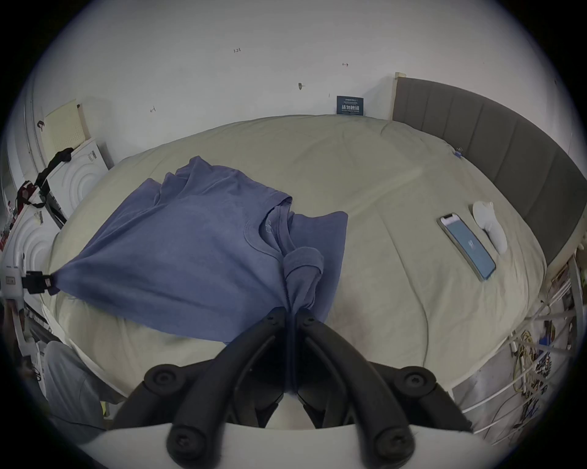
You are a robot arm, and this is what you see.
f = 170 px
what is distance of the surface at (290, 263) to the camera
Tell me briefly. Maybe 153 mm.
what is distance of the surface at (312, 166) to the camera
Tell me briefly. Maybe 356 mm.
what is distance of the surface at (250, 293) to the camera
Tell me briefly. Maybe 161 mm.
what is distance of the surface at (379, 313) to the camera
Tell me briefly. Maybe 158 mm.
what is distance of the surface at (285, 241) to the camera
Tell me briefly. Maybe 196 mm.
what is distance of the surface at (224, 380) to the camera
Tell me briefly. Maybe 44 mm.
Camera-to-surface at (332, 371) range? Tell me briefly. About 53 mm from the camera.
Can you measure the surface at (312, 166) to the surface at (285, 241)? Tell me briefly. About 229 mm.
